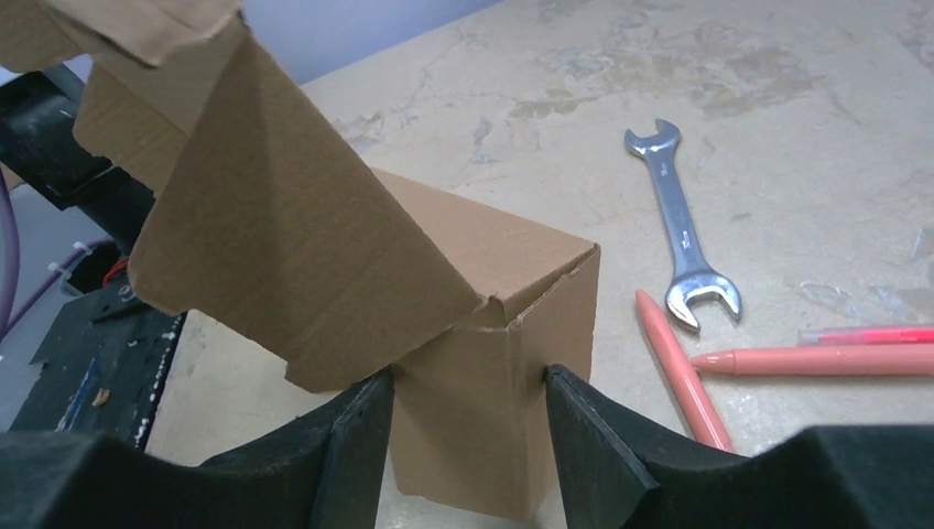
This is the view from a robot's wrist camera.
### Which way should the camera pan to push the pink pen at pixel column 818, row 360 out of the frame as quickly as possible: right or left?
left

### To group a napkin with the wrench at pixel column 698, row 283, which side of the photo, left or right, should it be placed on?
right

